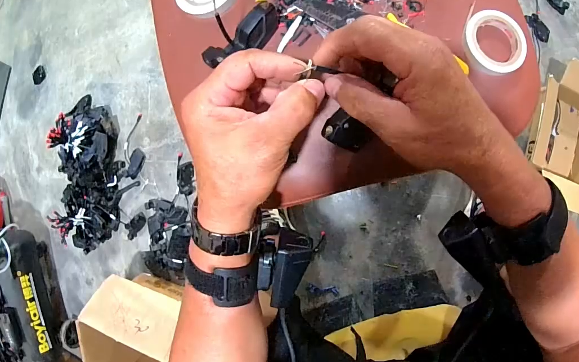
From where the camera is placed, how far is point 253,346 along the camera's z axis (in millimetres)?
276

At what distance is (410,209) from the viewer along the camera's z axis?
75.4 cm

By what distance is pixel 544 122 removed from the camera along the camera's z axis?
1.766 ft

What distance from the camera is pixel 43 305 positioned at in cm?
91.6

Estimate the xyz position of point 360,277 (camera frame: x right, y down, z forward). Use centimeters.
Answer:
(17.1, 23.1, 79.9)

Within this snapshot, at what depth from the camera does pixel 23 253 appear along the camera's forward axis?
0.834 meters

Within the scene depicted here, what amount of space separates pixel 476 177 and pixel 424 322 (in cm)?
40.1

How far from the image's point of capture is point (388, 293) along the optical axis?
0.712 meters

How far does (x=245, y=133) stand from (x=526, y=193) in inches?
7.47

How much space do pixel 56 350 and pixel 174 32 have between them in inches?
47.85

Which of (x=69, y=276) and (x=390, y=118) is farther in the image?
(x=69, y=276)

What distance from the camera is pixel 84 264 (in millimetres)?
982

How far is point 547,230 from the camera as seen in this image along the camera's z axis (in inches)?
7.39

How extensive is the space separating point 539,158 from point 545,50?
0.308 metres

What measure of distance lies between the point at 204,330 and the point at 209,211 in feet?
0.351

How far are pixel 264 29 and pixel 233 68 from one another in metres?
0.113

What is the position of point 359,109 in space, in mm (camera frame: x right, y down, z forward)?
(44, -46, 215)

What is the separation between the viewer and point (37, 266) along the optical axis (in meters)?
0.908

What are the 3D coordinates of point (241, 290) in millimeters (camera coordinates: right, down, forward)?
(-38, 84, 255)
